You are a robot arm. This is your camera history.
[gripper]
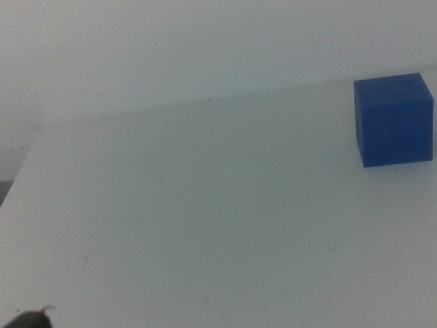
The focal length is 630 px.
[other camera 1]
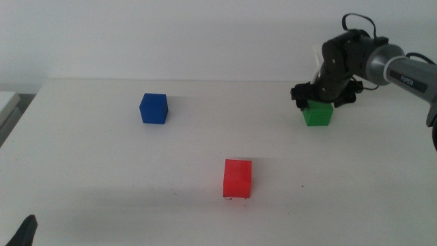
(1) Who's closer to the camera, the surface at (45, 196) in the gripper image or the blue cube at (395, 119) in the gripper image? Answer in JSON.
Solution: {"estimate": "blue cube at (395, 119) in the gripper image"}
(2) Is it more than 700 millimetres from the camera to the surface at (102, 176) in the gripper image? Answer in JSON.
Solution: {"estimate": false}
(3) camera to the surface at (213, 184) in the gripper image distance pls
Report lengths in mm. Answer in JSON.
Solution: {"estimate_mm": 495}
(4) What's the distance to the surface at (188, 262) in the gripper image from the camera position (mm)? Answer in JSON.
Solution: {"estimate_mm": 414}
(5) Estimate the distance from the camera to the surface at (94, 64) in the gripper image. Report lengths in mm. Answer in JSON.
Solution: {"estimate_mm": 613}
